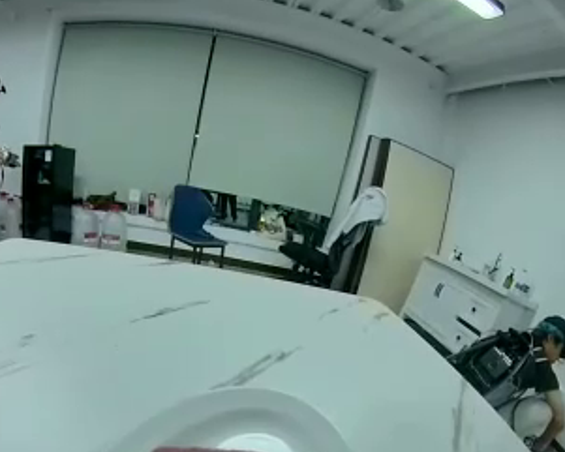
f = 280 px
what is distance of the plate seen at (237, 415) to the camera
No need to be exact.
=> 15 centimeters
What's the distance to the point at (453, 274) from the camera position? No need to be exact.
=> 246 centimeters
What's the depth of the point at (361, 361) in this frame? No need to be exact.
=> 29 centimeters
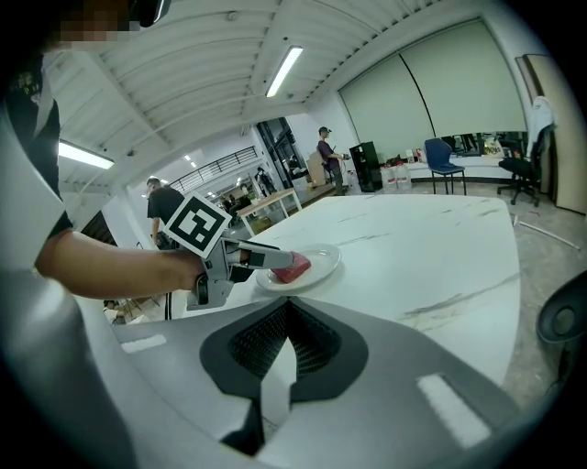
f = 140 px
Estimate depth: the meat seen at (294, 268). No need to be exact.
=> 24 centimeters
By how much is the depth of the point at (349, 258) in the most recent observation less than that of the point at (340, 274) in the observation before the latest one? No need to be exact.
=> 307 centimeters
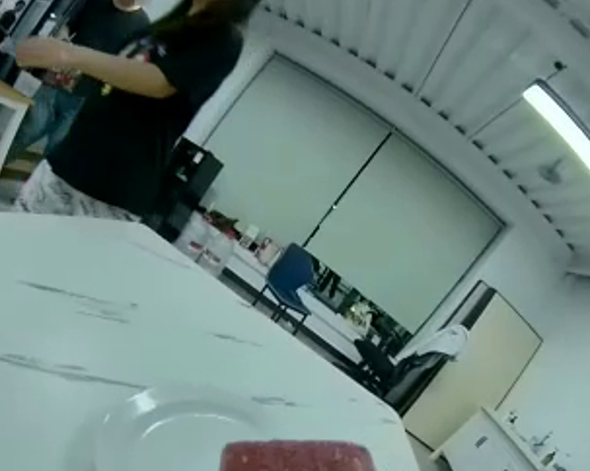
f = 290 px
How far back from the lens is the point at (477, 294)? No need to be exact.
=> 302 centimeters
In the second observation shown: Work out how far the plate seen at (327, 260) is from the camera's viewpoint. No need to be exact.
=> 25 centimeters
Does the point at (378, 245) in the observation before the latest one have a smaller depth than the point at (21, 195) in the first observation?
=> yep
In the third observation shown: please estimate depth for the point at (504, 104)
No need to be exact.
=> 234 centimeters
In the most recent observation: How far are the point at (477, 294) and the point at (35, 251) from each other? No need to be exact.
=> 368 centimeters
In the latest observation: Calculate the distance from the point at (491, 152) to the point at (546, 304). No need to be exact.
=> 196 centimeters
